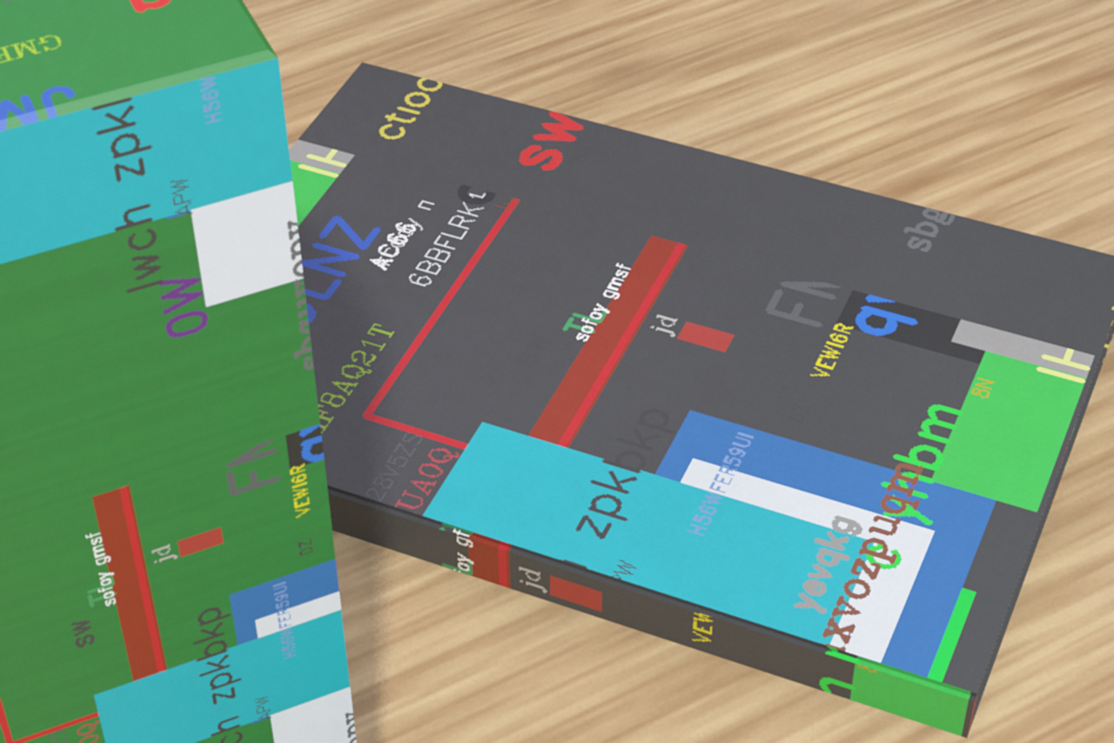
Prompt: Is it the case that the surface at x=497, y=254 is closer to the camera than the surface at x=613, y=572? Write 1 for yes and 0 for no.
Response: 0

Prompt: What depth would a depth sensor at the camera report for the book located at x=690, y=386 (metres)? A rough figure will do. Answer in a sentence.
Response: In this image, the depth of the book located at x=690, y=386 is roughly 0.42 metres.

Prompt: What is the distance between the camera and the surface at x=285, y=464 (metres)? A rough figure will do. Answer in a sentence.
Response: From the viewpoint of this photo, the surface at x=285, y=464 is 0.27 metres away.

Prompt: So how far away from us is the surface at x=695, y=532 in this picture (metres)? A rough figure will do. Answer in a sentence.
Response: The photo places the surface at x=695, y=532 at a depth of 0.40 metres.

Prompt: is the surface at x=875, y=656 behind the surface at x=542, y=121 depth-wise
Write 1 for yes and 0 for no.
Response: 0

